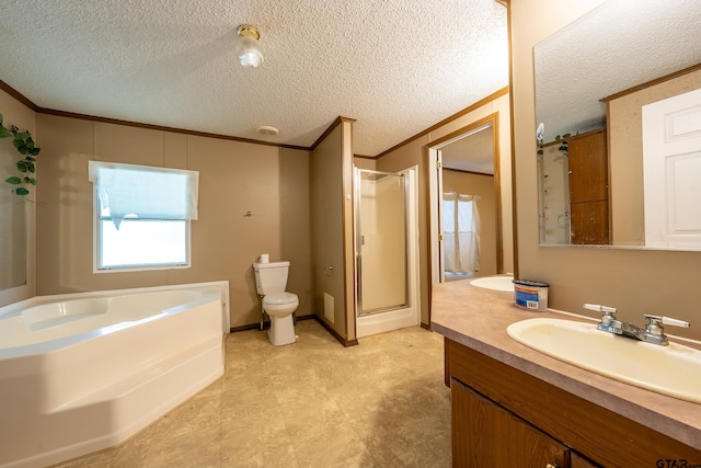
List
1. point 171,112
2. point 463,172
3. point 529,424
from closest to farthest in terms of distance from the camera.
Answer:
point 529,424, point 171,112, point 463,172

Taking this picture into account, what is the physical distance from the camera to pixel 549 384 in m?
0.63

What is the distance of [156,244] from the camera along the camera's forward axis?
2.59 metres

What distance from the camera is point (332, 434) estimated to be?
1.35 meters

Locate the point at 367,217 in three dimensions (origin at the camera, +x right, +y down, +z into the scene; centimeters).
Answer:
(20, -20, 290)

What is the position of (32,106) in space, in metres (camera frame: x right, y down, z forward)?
(-2.74, -1.10, 2.10)

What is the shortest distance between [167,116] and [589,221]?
10.5 ft

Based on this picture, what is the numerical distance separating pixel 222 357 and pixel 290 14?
241 centimetres

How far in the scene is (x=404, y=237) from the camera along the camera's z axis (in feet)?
9.63

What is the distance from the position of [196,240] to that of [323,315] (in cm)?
167

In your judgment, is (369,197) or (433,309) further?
(369,197)

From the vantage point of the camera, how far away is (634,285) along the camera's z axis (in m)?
0.80

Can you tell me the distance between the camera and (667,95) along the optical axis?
0.75 m

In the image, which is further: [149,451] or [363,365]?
[363,365]

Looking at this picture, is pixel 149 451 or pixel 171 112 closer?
pixel 149 451

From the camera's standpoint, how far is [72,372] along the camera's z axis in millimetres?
1273

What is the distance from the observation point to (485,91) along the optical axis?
197 cm

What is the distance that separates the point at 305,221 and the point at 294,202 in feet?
0.96

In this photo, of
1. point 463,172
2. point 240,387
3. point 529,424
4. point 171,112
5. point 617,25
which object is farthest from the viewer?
point 463,172

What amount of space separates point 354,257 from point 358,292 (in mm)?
458

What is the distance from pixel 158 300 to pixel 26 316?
0.76m

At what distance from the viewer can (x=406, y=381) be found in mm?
1803

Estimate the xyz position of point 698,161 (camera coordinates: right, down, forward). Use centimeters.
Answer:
(99, -21, 69)
